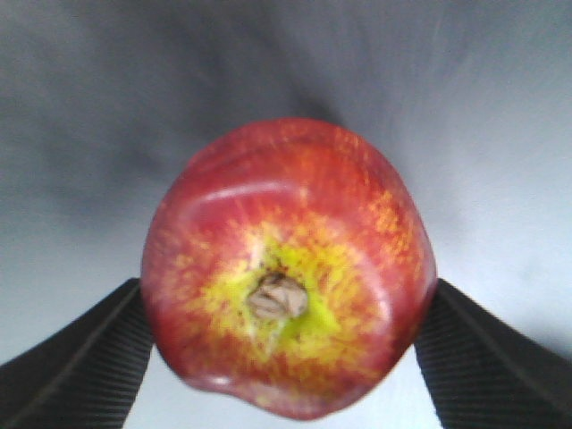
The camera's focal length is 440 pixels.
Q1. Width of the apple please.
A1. I'd estimate 0.068 m.

